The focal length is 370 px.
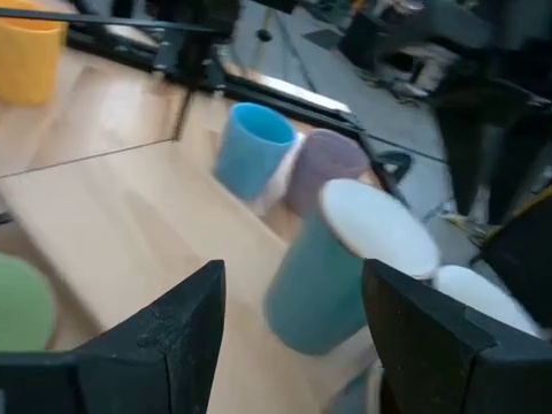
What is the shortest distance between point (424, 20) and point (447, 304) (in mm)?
171

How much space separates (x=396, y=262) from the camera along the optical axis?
242 mm

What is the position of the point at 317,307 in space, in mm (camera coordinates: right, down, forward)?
(31, 76, 280)

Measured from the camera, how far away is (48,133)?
431 mm

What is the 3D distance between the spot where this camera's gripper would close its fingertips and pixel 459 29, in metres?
0.17

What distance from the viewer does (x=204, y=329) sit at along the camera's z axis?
78 millimetres

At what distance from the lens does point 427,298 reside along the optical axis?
7.9 cm

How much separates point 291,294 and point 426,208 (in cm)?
258.7

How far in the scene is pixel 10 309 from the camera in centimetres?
21.1

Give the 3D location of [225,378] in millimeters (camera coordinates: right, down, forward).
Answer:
(-36, 123, 263)

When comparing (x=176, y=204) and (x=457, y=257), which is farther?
(x=457, y=257)

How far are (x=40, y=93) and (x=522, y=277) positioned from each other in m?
2.55

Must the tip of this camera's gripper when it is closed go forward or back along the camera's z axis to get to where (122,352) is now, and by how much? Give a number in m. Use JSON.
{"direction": "back", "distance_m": 0.054}

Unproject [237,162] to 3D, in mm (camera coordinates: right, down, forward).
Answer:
(-48, -55, 464)

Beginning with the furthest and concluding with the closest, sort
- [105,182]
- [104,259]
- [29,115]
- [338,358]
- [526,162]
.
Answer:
[29,115], [105,182], [338,358], [104,259], [526,162]

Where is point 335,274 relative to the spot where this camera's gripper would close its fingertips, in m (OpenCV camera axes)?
(0.034, 0.027, 0.148)

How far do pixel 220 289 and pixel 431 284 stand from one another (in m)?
0.20

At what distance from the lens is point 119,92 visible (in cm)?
56.1

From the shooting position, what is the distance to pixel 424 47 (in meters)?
0.20

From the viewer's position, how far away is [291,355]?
0.30 meters

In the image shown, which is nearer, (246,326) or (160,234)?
(246,326)

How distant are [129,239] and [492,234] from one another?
2738 mm

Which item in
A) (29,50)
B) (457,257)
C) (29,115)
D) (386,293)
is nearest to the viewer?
(386,293)

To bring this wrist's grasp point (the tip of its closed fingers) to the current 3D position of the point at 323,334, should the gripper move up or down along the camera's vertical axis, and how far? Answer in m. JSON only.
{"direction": "down", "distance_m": 0.082}

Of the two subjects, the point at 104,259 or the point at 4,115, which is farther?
the point at 4,115

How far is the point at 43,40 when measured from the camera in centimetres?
40.6

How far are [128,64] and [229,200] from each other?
38.6 cm
